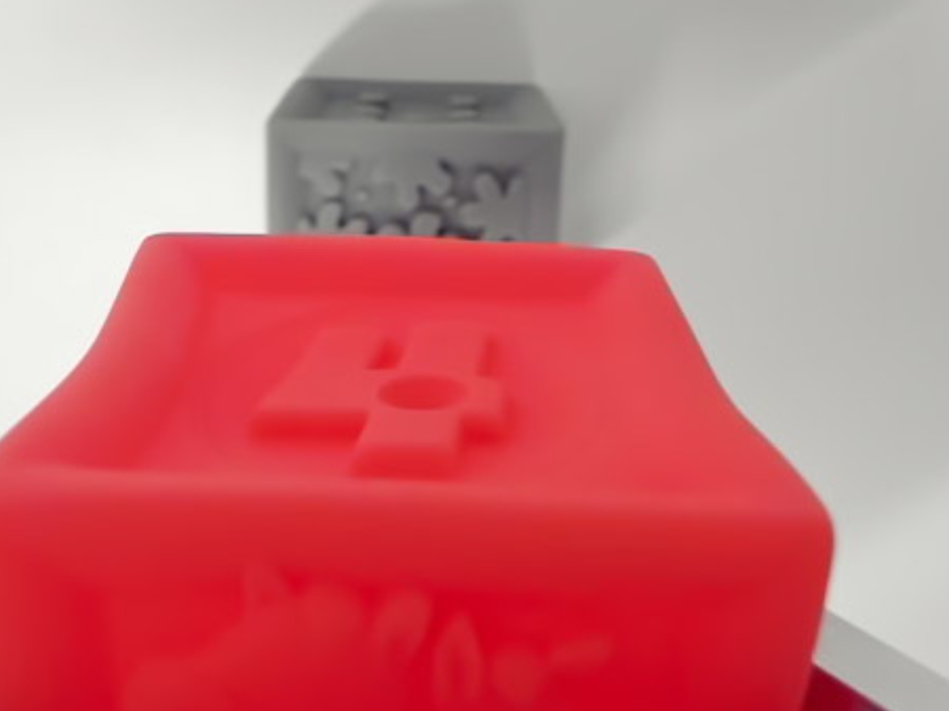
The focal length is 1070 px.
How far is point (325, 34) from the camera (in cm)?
23.9
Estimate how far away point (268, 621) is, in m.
0.07
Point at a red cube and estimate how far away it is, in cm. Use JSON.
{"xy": [418, 545], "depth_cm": 6.8}
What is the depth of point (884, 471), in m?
0.27
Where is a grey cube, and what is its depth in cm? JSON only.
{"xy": [370, 159], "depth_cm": 19.5}
